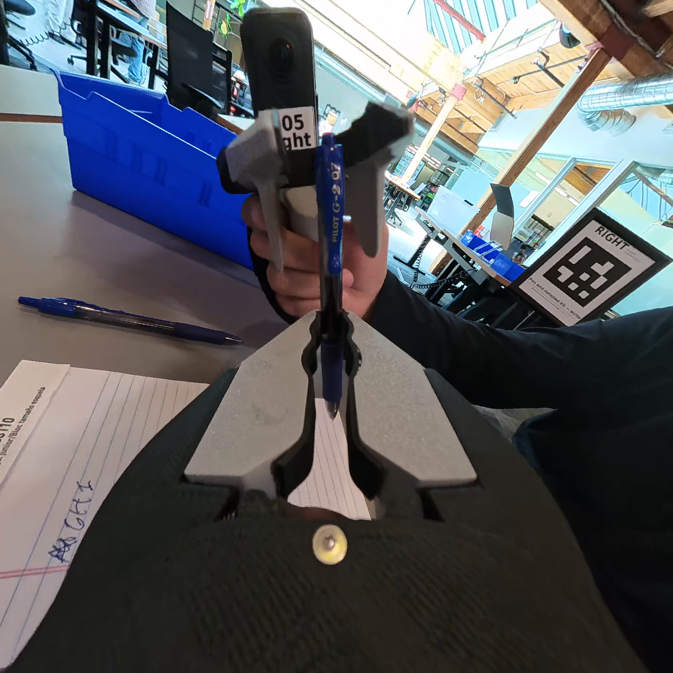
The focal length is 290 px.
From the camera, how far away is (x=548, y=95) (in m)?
4.69

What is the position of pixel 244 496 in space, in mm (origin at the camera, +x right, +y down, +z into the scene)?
(-19, 33, 59)

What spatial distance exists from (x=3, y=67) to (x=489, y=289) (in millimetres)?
2363

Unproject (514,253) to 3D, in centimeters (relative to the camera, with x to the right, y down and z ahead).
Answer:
(147.9, -69.1, 246.8)

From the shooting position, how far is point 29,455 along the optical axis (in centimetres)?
13.5

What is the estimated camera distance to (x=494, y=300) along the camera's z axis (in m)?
2.19

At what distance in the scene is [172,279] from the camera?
0.931 feet

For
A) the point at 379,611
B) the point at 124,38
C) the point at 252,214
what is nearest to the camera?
the point at 379,611

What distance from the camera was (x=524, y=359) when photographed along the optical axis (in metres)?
0.32

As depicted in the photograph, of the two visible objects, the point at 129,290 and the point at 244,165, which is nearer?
the point at 244,165

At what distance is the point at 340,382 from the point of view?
14.2 cm

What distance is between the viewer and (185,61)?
1.86m

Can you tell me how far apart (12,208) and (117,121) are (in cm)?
12.0

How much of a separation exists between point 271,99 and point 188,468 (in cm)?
23.4

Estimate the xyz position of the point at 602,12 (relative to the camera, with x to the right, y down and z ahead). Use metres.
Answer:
(2.692, -3.289, 3.046)

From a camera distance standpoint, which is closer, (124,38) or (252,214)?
(252,214)

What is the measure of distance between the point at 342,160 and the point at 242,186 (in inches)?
2.91

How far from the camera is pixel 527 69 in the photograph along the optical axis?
463.5 centimetres

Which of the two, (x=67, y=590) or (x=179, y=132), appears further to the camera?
(x=179, y=132)

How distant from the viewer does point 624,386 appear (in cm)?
32.4

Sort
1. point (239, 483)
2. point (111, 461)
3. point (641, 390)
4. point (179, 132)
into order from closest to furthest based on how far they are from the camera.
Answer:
point (239, 483) → point (111, 461) → point (641, 390) → point (179, 132)

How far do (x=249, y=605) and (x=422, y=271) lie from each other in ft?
15.32

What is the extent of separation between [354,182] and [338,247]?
55 millimetres
